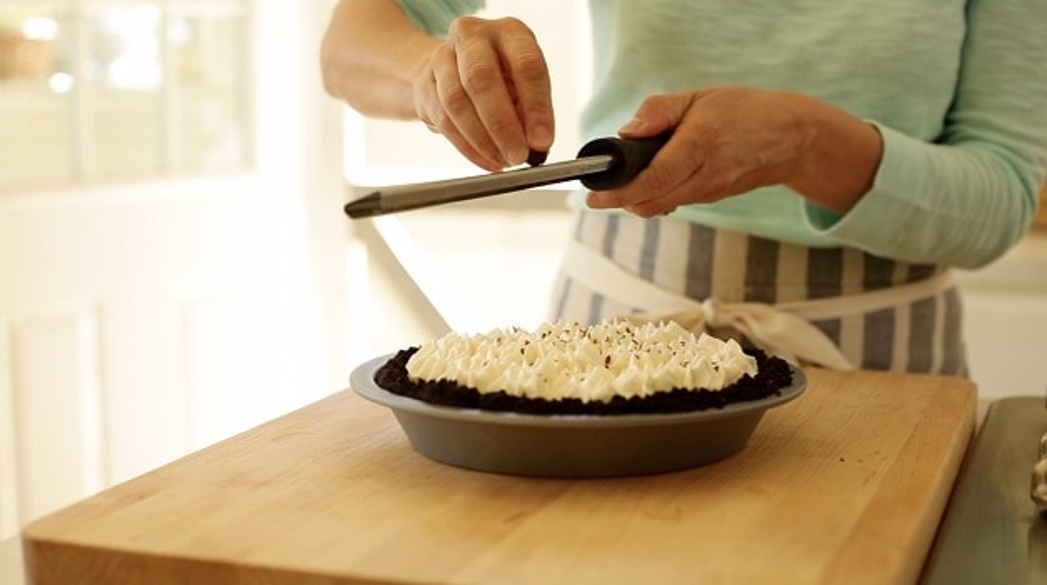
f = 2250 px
Comparing the metal pie dish at (571, 435) and the apron strap at (746, 315), the more distant object is the apron strap.
Taking its longest dimension, the chocolate crumb crust at (579, 407) measures about 0.24 m.
At full length, the metal pie dish at (571, 435) measures close to 0.26 m.
The striped apron at (764, 292) is at a depth of 1.70 m.
